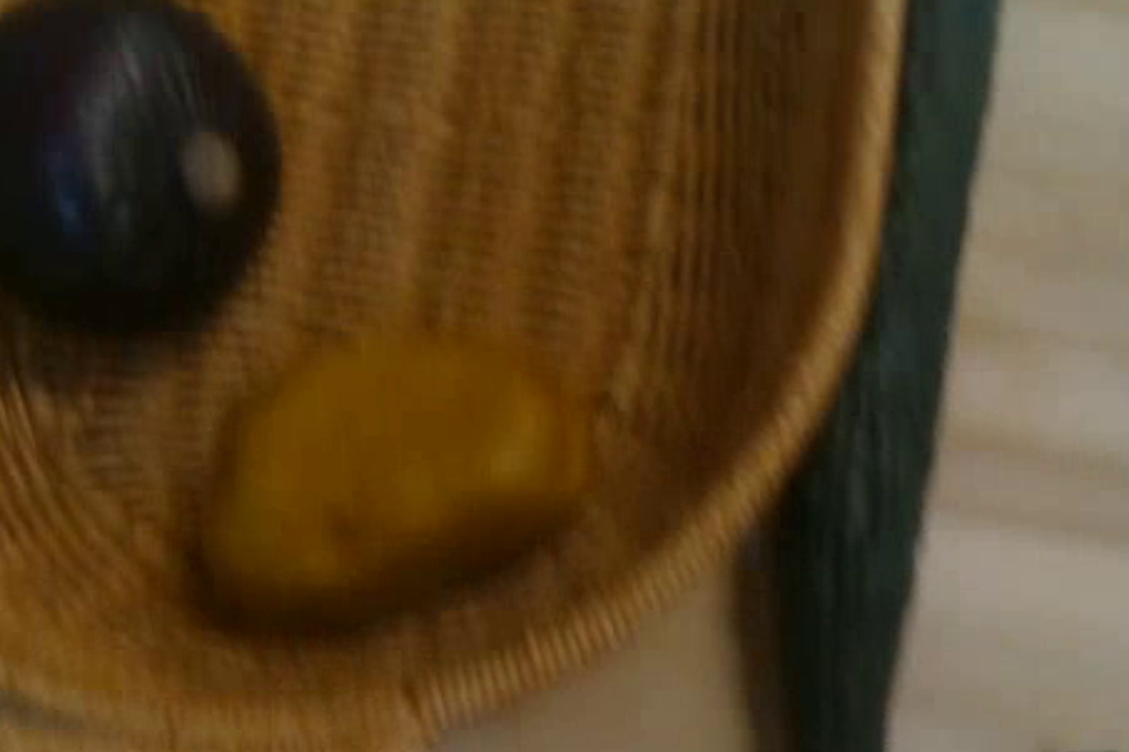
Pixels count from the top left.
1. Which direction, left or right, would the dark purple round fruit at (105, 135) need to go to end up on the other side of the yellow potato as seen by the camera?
Right
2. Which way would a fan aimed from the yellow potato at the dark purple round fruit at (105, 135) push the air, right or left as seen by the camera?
Left
